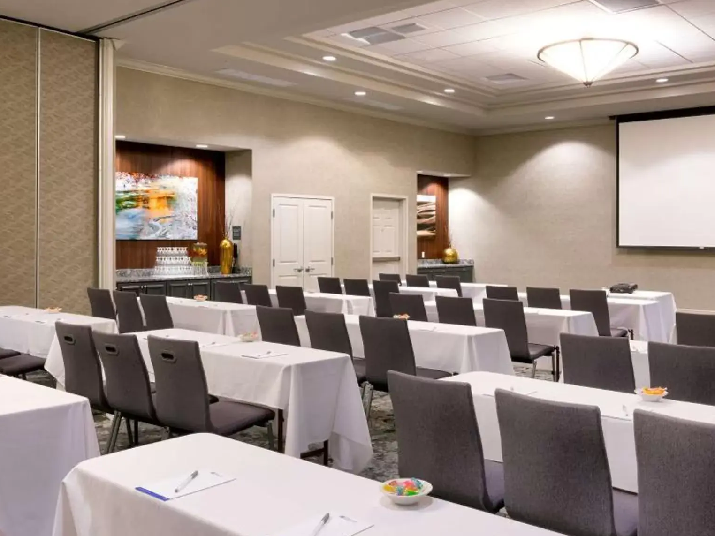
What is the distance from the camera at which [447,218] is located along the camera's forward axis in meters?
16.0

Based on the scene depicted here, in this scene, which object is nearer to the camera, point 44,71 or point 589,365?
point 589,365

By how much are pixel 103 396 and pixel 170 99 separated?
651 cm

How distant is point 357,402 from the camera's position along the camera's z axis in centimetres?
433

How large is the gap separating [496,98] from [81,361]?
9.68 metres

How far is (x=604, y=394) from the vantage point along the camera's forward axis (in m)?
3.43

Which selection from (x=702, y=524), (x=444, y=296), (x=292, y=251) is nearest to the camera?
(x=702, y=524)

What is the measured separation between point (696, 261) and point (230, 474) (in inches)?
472

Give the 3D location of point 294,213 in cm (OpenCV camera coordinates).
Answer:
(-94, -81, 1188)

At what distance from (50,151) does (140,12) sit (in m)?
1.72

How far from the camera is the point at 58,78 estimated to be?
8.37 metres

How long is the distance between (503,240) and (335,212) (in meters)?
4.05

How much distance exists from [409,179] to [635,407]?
1104 centimetres

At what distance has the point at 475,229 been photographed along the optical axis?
612 inches

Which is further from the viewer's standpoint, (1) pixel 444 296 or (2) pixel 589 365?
(1) pixel 444 296

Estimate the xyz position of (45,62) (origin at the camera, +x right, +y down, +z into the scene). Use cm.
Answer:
(-322, -212, 826)

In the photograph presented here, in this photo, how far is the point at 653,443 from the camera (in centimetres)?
235

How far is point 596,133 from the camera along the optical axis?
545 inches

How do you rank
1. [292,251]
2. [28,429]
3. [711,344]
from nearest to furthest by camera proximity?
[28,429], [711,344], [292,251]

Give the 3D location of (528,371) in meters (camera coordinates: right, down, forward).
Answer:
(1.83, 1.10, 8.37)

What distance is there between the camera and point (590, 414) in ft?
7.97

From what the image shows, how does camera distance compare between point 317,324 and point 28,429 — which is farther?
point 317,324

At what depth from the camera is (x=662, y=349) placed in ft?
12.6
